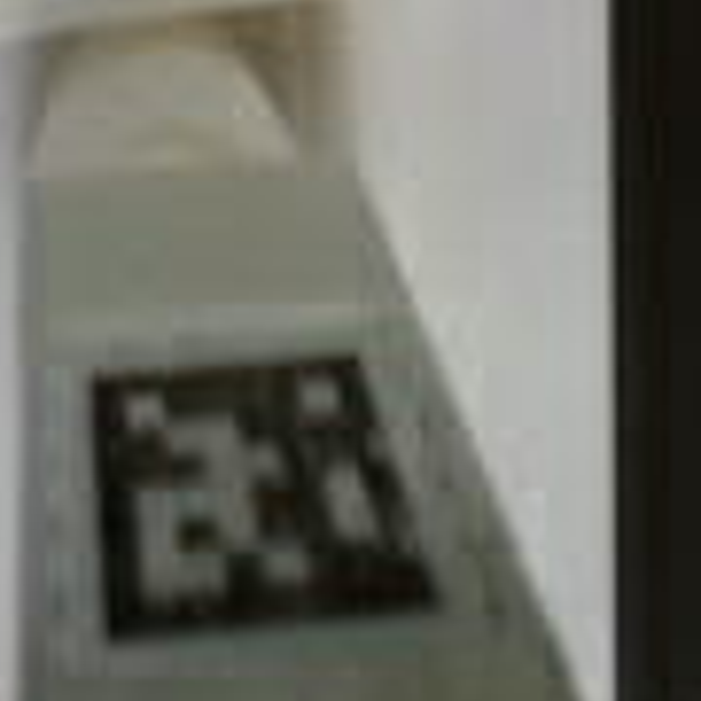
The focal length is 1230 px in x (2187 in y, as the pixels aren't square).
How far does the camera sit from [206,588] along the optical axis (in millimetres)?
71

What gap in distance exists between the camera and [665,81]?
16.5cm

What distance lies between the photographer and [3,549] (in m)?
0.156

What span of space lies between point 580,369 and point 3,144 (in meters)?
0.070

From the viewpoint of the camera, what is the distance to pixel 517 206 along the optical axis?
0.136m

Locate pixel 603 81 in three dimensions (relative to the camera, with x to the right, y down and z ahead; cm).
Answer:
(2.7, -1.6, 13.6)

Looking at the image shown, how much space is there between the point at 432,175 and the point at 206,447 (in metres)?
0.058

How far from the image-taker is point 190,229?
0.327ft

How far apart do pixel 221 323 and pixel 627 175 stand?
89mm

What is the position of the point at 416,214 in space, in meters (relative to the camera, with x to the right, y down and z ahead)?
(0.007, -0.008, 0.134)

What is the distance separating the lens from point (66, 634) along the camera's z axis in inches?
2.66

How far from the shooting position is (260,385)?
0.085 metres

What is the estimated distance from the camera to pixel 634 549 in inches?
6.89

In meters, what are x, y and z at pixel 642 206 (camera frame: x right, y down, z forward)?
(0.038, -0.011, 0.167)

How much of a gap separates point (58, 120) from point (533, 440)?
58 millimetres

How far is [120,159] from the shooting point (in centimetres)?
13.3
